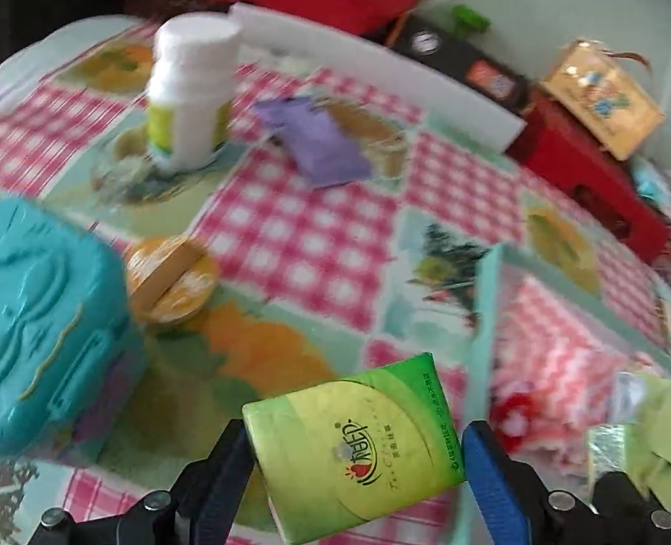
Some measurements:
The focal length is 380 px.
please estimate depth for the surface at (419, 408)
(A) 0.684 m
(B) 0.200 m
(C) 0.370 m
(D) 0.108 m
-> D
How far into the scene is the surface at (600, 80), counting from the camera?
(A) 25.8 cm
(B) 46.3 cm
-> B
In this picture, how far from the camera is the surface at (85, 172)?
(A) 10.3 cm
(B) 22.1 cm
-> B
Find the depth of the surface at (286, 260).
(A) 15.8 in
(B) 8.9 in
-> B
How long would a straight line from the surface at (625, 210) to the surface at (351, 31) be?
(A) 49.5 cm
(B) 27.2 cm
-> A
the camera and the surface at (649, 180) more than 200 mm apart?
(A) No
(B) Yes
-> B
